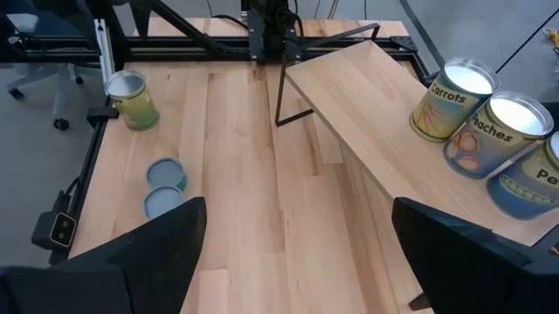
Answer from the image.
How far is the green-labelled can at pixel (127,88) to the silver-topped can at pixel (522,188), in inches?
23.8 in.

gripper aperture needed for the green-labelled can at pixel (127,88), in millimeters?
63 mm.

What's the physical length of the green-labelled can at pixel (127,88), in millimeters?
116 mm.

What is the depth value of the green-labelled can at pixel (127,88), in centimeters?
50.0 cm.

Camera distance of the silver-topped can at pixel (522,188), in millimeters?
327 mm.

